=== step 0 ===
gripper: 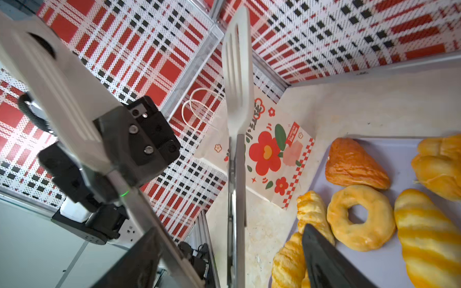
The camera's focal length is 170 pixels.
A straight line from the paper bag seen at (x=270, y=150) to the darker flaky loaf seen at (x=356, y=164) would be 178mm long.
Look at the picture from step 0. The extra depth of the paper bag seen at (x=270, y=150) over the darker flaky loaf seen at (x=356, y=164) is 111mm.
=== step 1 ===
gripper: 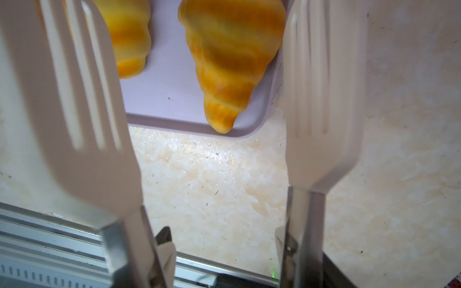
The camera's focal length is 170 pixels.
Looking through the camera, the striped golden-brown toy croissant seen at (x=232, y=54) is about 120mm away.
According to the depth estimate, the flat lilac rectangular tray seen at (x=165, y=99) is 176mm from the camera.
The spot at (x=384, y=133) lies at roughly 190mm from the camera.
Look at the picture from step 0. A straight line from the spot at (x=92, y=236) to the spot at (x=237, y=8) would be 773mm long.
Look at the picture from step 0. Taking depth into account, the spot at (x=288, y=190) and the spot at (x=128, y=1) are 862mm apart.
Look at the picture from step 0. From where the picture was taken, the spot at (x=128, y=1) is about 653mm away.
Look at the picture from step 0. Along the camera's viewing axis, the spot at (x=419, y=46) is 390mm out.
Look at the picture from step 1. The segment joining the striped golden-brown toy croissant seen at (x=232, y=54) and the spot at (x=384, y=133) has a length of 186mm.
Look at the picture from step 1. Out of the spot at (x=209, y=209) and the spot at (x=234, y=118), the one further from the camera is the spot at (x=209, y=209).
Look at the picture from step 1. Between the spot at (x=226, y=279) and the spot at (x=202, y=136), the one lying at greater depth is the spot at (x=226, y=279).
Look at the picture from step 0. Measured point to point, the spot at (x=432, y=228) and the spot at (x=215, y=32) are 774mm apart.
